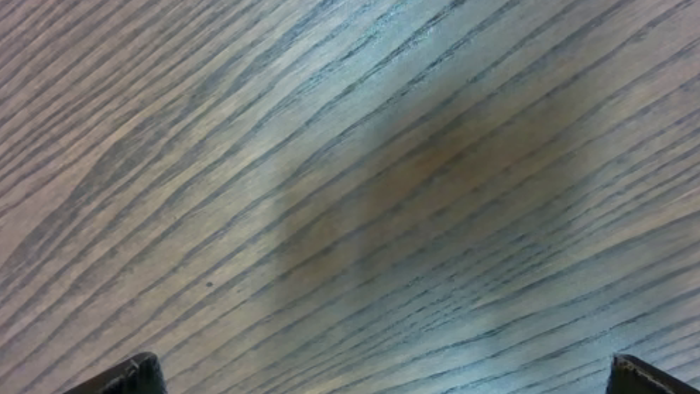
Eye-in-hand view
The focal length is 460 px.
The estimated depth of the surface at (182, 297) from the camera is 184 mm.
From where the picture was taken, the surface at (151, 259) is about 183 mm away.
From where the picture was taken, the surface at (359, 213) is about 163 mm away.
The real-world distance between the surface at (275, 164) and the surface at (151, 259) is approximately 64 mm.
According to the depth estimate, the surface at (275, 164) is 165 mm from the camera.
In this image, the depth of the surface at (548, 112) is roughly 145 mm.
